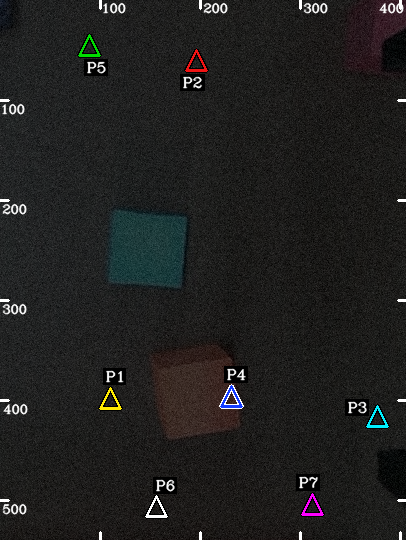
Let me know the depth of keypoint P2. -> ~570 millimetres.
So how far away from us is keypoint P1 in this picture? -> ~580 millimetres.
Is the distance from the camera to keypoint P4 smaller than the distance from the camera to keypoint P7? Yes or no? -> Yes.
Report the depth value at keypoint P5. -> ~551 millimetres.
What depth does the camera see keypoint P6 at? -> ~596 millimetres.
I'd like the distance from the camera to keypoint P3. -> ~630 millimetres.
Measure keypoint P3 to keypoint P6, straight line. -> ~223 millimetres.
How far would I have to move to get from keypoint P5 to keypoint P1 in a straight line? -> ~318 millimetres.
